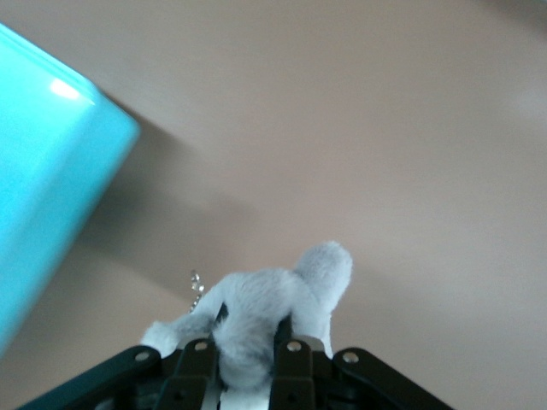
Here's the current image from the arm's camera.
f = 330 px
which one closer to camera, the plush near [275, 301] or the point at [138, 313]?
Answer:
That would be the plush near [275, 301].
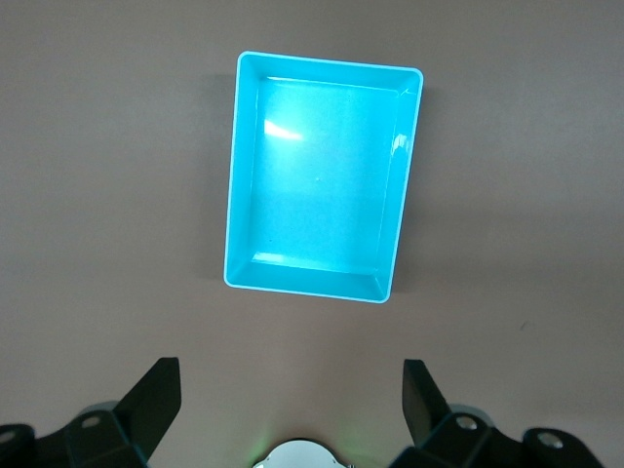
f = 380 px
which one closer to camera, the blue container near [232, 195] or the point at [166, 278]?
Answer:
That would be the blue container near [232, 195].
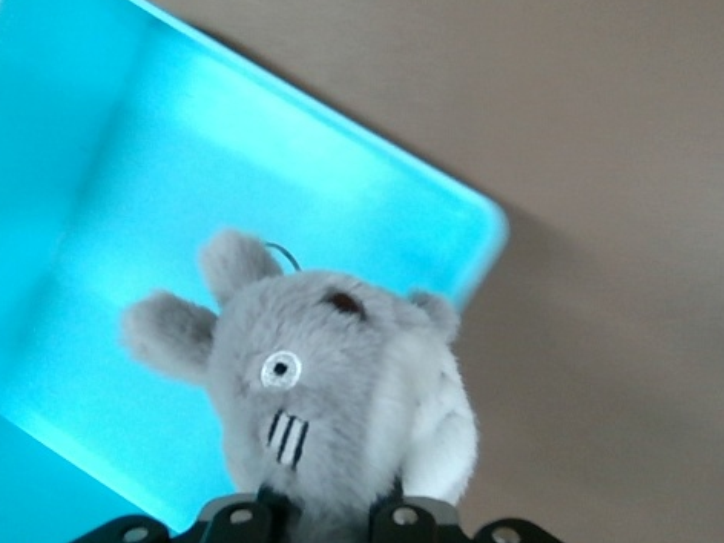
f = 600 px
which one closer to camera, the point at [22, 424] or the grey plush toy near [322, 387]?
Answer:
That would be the grey plush toy near [322, 387].
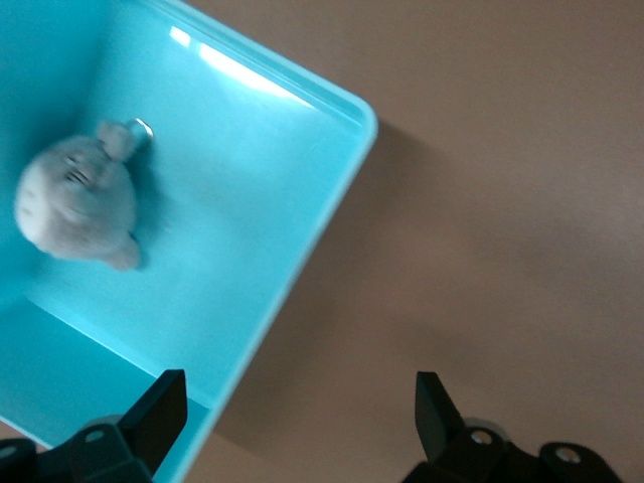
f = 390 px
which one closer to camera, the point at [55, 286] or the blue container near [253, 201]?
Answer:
That would be the blue container near [253, 201].
